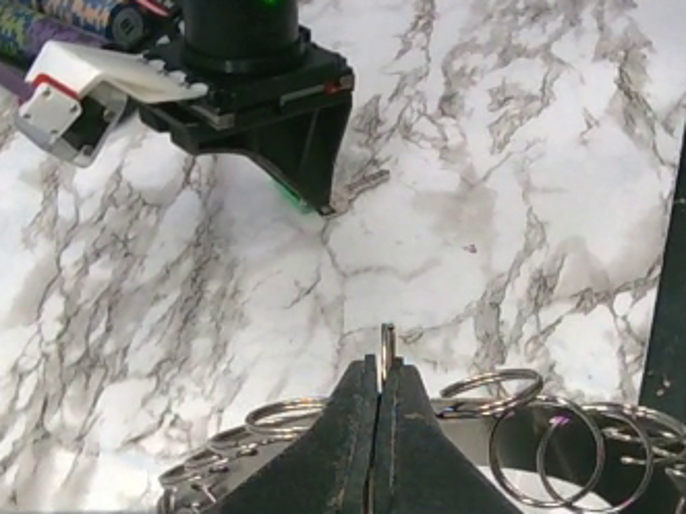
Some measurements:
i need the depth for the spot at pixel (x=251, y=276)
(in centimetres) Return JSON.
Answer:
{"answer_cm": 48.3}
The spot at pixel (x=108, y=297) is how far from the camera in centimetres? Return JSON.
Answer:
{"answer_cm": 49.0}
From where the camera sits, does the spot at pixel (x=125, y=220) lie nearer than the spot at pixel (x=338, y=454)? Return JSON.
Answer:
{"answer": false}
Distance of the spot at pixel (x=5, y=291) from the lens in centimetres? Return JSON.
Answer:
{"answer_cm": 50.4}
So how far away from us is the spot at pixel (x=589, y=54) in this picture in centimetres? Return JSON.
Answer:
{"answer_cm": 56.7}
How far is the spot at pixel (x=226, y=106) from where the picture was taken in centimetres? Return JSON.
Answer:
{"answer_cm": 38.8}
